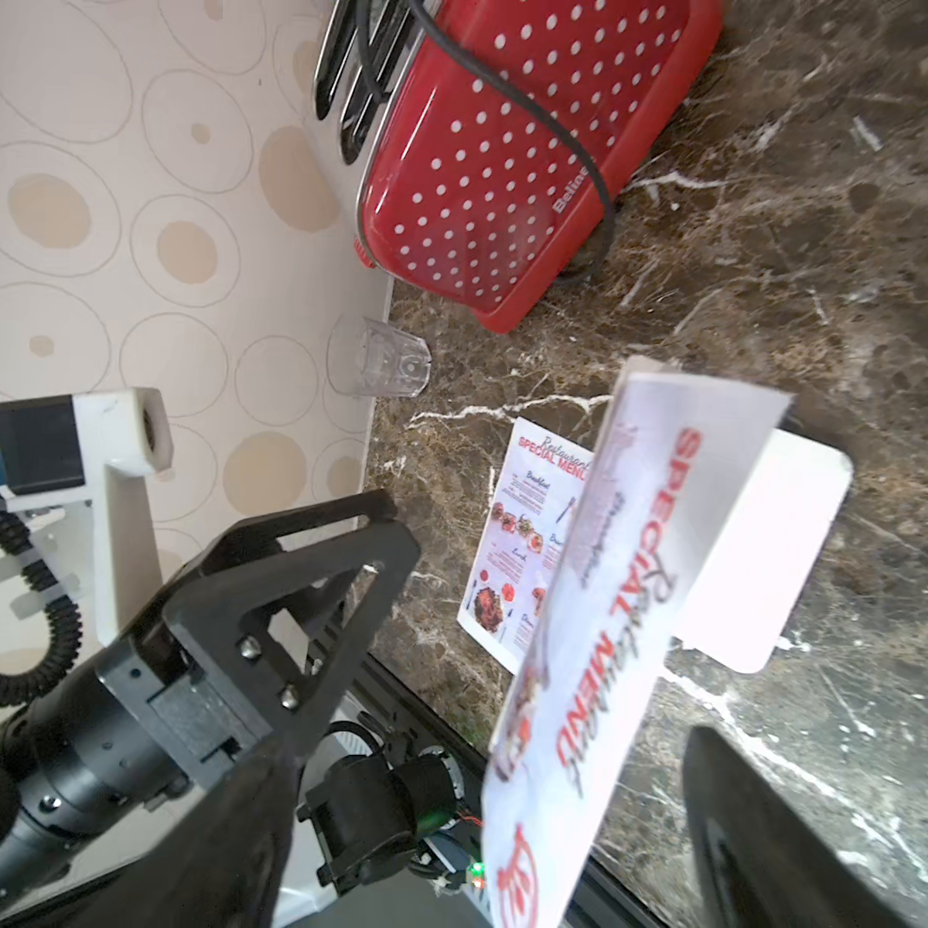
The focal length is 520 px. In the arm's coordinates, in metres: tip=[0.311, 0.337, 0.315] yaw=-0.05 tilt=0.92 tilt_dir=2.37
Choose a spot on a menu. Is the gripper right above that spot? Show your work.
Menu: at (544, 472)
Spot straight below the gripper: (849, 589)
Error right in the image ≈ -0.224 m
Error up in the image ≈ 0.074 m
Image right, in the arm's axes = (cos(yaw), sin(yaw)) = (cos(-0.05), sin(-0.05)) = (0.999, -0.050)
Image up, in the arm's axes = (-sin(yaw), cos(yaw)) = (0.050, 0.999)
Move = error right × image right + error up × image up = -0.224 × (0.999, -0.050) + 0.074 × (0.050, 0.999) = (-0.220, 0.085) m
Goal = tip + move = (0.311, 0.337) + (-0.220, 0.085) = (0.091, 0.422) m
Length of the move = √((-0.220)² + 0.085²) = 0.236 m
Lined up (within 0.02 m)? 0.236 ≥ 0.02, so no
